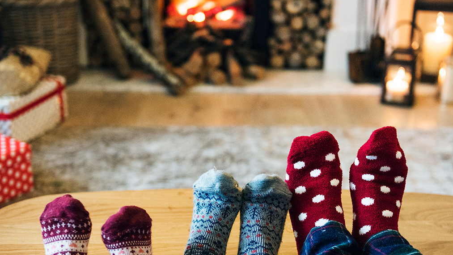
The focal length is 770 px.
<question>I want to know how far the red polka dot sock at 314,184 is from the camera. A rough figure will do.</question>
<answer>143 centimetres.</answer>
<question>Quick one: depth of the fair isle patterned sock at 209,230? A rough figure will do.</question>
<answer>135 centimetres.</answer>
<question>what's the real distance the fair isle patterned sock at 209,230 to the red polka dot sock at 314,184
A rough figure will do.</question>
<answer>22 centimetres.</answer>
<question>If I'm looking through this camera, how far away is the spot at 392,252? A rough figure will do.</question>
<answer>128 centimetres.</answer>
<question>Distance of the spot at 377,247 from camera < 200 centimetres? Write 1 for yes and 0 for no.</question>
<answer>1</answer>
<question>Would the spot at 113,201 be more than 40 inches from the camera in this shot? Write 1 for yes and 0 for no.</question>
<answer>1</answer>
